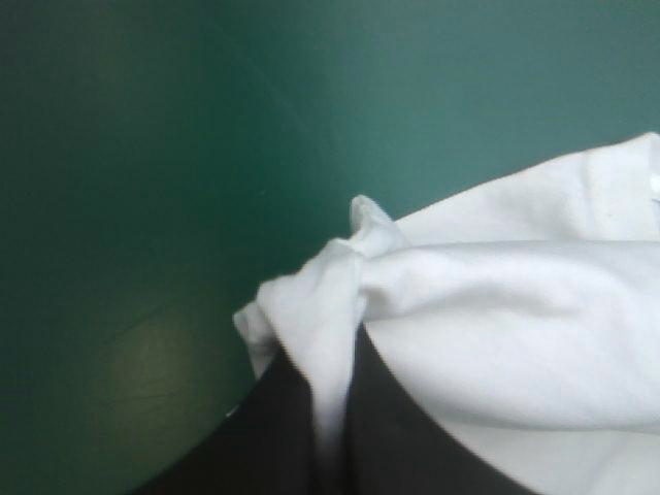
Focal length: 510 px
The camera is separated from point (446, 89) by 0.234 metres.
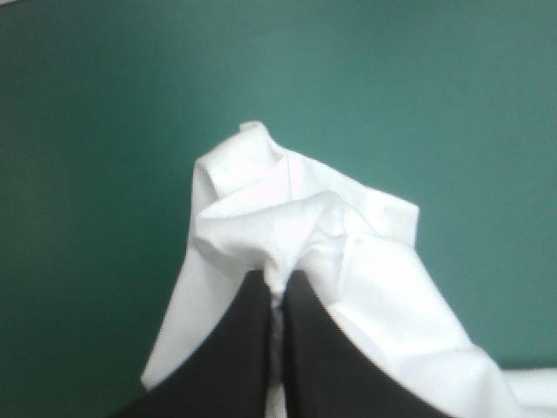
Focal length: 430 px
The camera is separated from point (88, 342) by 0.169 metres.
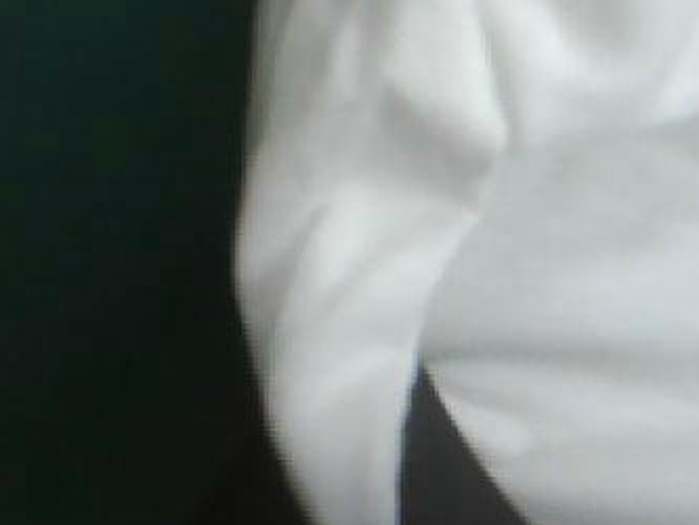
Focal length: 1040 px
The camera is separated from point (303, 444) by 0.098 metres.
